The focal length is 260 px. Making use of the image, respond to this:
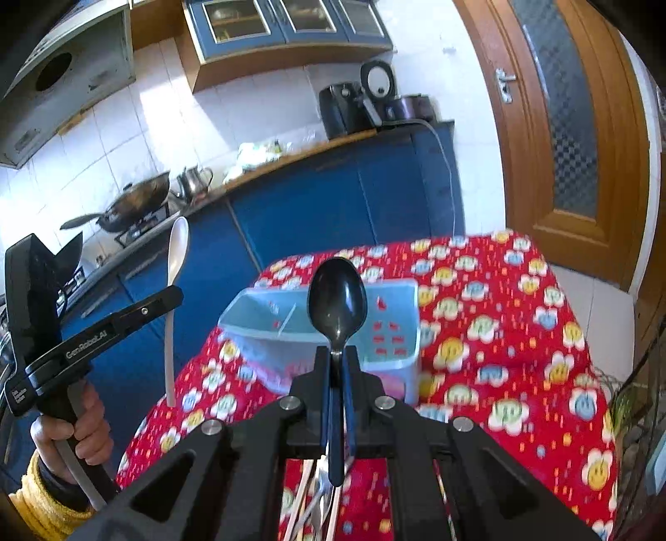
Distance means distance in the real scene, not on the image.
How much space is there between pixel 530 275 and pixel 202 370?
0.524 metres

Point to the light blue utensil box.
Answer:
(267,329)

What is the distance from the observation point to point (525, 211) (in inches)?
40.07

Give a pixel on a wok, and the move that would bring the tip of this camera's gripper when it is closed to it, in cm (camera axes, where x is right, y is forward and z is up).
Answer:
[137,200], offset (-62.0, 46.5, 31.6)

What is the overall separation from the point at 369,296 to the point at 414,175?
3.381ft

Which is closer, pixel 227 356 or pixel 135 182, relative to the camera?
pixel 227 356

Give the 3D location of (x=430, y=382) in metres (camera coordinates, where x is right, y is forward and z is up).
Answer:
(0.107, 0.255, -0.103)

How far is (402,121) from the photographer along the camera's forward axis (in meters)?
1.057

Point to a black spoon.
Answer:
(337, 304)

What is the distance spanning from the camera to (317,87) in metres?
1.112

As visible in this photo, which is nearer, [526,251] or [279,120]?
[526,251]

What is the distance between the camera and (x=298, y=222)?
793 millimetres

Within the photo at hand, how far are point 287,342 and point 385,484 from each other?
148mm

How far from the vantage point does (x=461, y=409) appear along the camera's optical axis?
0.640 ft

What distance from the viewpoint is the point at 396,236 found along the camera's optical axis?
1.090 meters

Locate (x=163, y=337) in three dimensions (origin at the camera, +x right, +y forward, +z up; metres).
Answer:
(-0.507, 0.629, -0.145)

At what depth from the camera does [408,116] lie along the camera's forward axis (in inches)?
41.27

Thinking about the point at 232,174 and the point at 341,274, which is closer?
the point at 341,274

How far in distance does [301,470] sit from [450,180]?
1.457 metres

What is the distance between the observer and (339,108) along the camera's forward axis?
942 millimetres
